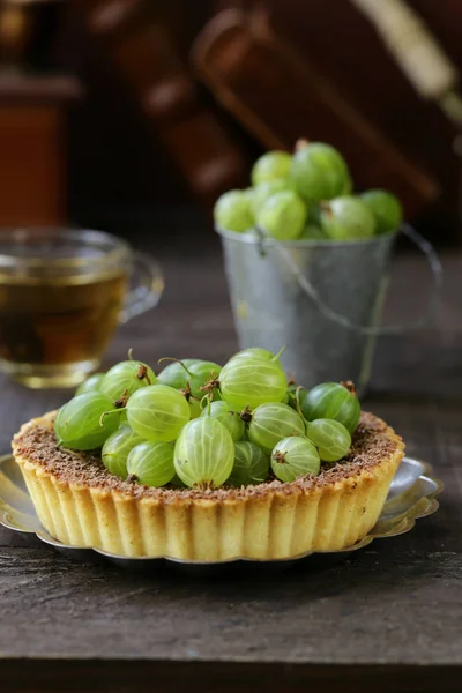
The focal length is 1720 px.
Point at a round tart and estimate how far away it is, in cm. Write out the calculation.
Pixel: (207, 513)
Edges: (34, 503), (384, 503)
Size in pixels = 384 - 34 = 350 px
Real size ≈ 11.3 cm
Distance from the camera = focal length · real size / size in pixels = 1720 · 11.3 / 350 = 55.5 cm
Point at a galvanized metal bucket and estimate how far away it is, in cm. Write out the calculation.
Pixel: (314, 299)
Edges: (229, 288), (430, 313)
Size in pixels = √((430 - 229)² + (313 - 288)²) = 203 px
Real size ≈ 8.7 cm
Distance from the camera = focal length · real size / size in pixels = 1720 · 8.7 / 203 = 73.7 cm
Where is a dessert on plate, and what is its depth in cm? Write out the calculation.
Pixel: (210, 463)
Edges: (16, 460), (397, 463)
Size in pixels = √((397 - 16)² + (463 - 460)²) = 381 px
Real size ≈ 12.4 cm
Distance from the camera = focal length · real size / size in pixels = 1720 · 12.4 / 381 = 56.0 cm
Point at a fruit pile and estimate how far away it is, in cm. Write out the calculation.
Pixel: (209, 422)
Edges: (54, 422), (357, 422)
Size in pixels = 357 - 54 = 303 px
Real size ≈ 10.0 cm
Distance from the camera = focal length · real size / size in pixels = 1720 · 10.0 / 303 = 56.8 cm
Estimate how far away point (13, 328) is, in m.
0.762
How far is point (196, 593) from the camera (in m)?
0.553
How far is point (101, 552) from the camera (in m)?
0.551
